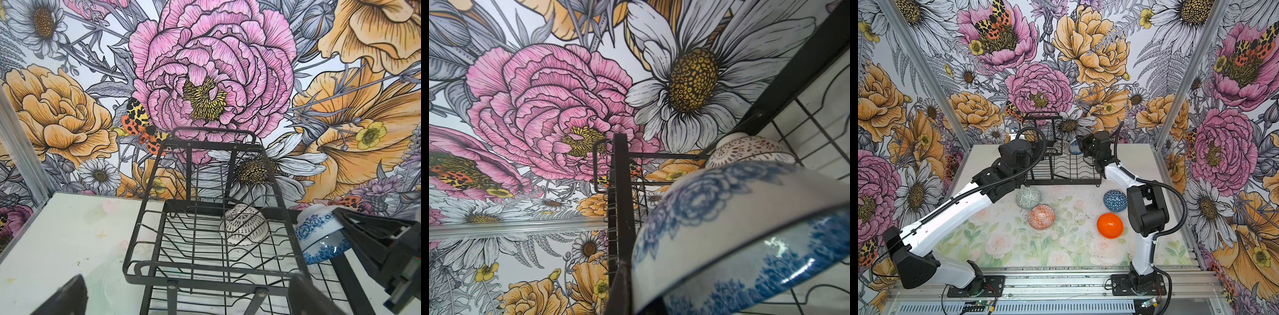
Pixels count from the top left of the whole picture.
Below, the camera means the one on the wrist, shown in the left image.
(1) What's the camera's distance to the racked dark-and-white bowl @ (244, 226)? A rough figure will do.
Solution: Looks like 18 inches.
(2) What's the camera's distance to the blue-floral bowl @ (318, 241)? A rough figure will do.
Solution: Looks like 12 inches.
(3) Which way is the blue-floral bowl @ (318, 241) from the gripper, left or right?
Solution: Looks like right.
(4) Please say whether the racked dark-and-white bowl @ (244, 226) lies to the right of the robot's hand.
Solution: Yes.
